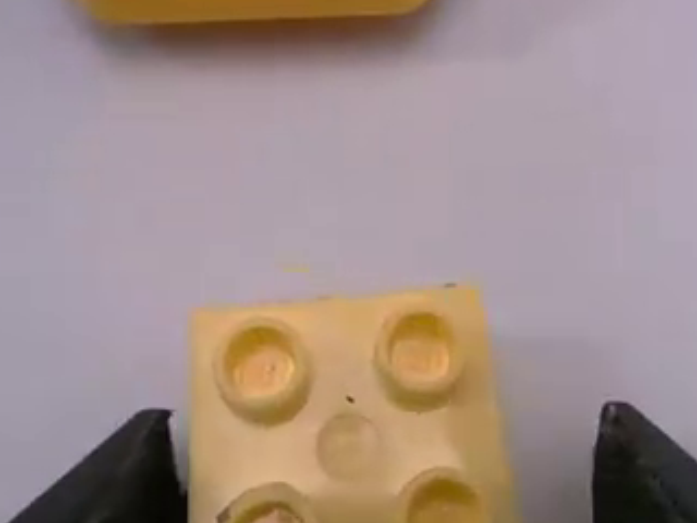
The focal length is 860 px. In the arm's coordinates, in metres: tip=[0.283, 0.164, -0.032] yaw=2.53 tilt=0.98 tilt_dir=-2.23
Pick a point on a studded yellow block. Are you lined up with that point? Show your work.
Studded yellow block: pixel (351, 491)
Going straight down, the gripper lands at: (387, 456)
Error right in the picture ≈ -0.005 m
Error up in the picture ≈ -0.006 m
Picture right, in the arm's axes = (cos(yaw), sin(yaw)) = (cos(2.53), sin(2.53)) = (-0.819, 0.574)
Picture up, in the arm's axes = (-sin(yaw), cos(yaw)) = (-0.574, -0.819)
Move = error right × picture right + error up × picture up = -0.005 × (-0.819, 0.574) + (-0.006) × (-0.574, -0.819) = (0.008, 0.002) m
New position = tip + move = (0.283, 0.164) + (0.008, 0.002) = (0.291, 0.166) m
Length of the move = √(0.008² + 0.002²) = 0.008 m
Lined up (within 0.02 m)? 0.008 < 0.02, so yes
